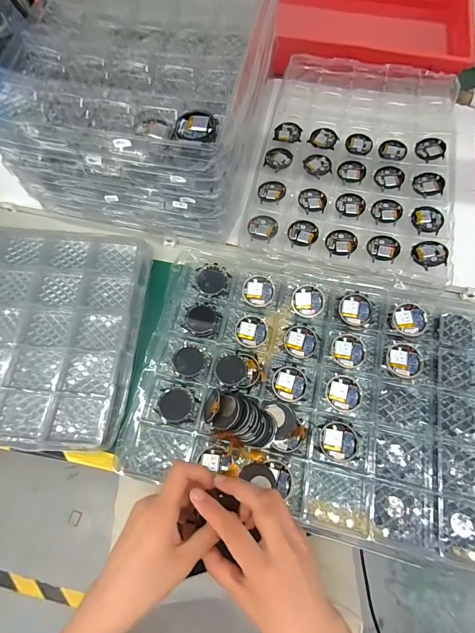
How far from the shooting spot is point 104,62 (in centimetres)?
40.2

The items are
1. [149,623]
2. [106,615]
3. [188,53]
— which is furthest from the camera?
[188,53]

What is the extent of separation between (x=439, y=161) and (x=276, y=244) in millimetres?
315

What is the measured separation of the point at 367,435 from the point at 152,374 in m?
0.277

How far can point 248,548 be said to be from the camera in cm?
25.2

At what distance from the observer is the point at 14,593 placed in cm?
95.0

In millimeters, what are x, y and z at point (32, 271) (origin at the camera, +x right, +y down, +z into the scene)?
(-306, -67, 473)

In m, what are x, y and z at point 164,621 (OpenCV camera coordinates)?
(-0.074, 0.307, 0.319)

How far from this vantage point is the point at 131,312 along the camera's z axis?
0.449 m

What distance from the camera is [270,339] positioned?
0.433 m

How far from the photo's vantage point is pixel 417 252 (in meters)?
0.451

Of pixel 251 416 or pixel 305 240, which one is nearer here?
pixel 251 416

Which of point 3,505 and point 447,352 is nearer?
point 447,352

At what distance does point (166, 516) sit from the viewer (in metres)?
0.269

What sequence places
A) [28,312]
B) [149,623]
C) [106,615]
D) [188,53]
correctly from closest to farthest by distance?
[106,615], [149,623], [188,53], [28,312]

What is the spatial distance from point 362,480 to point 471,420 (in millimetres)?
152

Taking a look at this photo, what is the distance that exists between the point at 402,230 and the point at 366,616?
1.102m

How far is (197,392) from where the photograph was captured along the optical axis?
1.357 feet

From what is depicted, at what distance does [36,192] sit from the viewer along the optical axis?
1.520 feet

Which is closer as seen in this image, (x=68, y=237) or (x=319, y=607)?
(x=319, y=607)

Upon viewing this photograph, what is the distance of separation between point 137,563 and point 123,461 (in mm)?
130

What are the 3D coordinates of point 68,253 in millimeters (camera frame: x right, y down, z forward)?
(-260, -98, 489)

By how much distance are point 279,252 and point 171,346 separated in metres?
0.204
